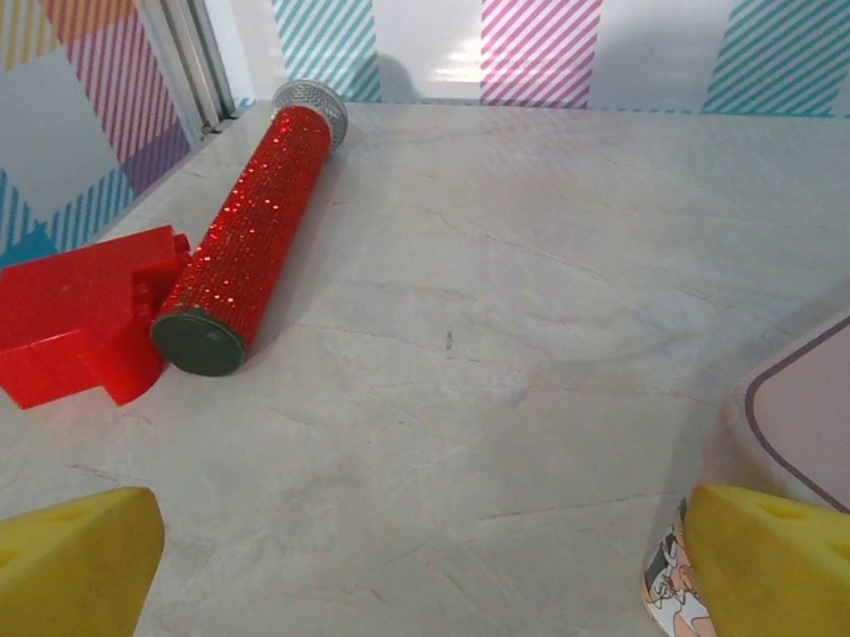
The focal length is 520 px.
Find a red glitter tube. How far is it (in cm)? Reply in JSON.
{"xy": [254, 232], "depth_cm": 24.0}
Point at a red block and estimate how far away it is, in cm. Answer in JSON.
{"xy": [80, 312], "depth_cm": 21.0}
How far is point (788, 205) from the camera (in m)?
0.291
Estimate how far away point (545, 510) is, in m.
0.172
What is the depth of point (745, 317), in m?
0.230
